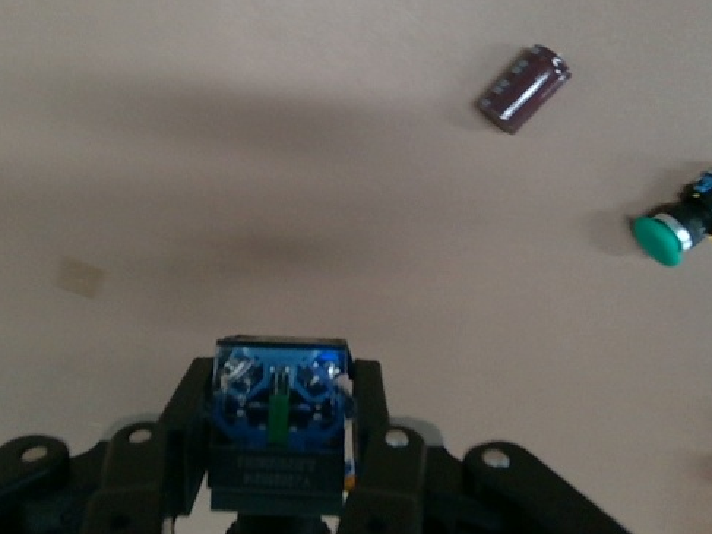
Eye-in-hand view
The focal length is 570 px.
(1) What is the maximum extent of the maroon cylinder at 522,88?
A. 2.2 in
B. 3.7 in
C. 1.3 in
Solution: A. 2.2 in
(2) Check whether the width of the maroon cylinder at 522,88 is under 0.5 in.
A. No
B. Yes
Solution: A. No
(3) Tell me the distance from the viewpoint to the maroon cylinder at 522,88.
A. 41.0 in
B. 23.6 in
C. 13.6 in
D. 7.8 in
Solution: C. 13.6 in
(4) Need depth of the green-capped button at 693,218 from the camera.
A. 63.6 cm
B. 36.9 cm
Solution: B. 36.9 cm
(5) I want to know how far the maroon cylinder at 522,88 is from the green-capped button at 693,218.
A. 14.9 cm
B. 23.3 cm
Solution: A. 14.9 cm
